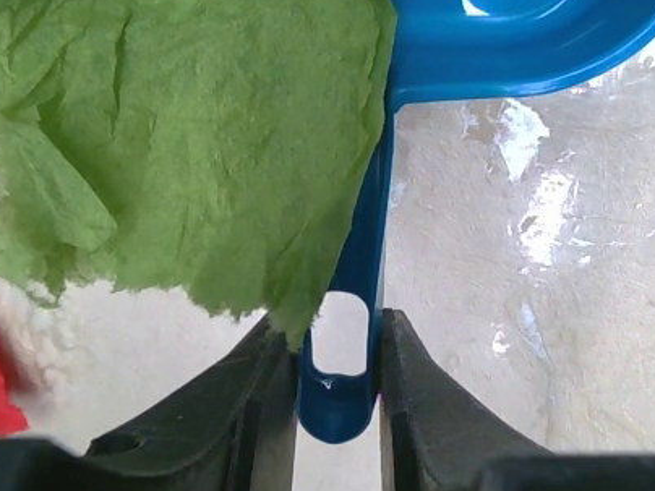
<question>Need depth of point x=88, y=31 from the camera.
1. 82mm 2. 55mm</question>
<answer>1</answer>
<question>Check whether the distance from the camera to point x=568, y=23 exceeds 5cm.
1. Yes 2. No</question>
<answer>1</answer>
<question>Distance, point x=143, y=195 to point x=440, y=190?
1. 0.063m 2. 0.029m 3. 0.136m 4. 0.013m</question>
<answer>3</answer>
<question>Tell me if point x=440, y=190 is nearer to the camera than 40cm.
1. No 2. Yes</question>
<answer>2</answer>
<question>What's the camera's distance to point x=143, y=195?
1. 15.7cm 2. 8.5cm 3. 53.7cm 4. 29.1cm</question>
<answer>2</answer>
